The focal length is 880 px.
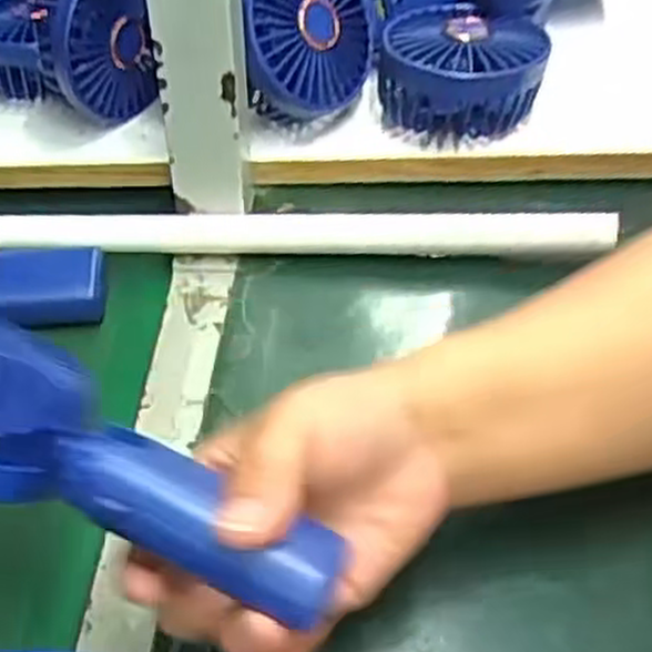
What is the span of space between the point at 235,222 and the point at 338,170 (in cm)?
7.7

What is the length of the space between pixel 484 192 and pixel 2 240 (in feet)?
0.900

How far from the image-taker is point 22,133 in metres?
0.558

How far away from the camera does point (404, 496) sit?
0.311m

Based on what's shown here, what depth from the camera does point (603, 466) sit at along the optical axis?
0.352 metres

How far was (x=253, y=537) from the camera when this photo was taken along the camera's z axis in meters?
0.244

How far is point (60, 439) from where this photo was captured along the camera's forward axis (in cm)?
27.3

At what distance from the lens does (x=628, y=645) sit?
343 millimetres

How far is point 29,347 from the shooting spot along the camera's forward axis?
0.291 metres

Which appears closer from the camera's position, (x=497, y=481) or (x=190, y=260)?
(x=497, y=481)

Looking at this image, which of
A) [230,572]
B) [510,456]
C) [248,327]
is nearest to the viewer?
[230,572]

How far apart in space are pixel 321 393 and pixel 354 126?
0.290m

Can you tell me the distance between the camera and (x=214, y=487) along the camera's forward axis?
0.277 meters

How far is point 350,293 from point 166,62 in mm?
146

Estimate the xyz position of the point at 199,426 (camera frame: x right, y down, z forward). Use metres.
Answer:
(-0.062, 0.048, 0.421)

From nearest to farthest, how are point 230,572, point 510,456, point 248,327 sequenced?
point 230,572, point 510,456, point 248,327

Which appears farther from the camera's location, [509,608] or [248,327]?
[248,327]

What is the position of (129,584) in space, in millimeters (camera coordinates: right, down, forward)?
(-62, 82, 266)

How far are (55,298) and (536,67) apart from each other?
274 millimetres

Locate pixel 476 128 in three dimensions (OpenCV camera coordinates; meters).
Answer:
(0.078, -0.104, 0.535)

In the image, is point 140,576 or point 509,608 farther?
point 509,608

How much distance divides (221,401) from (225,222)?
0.380ft

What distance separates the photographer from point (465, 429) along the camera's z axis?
325mm
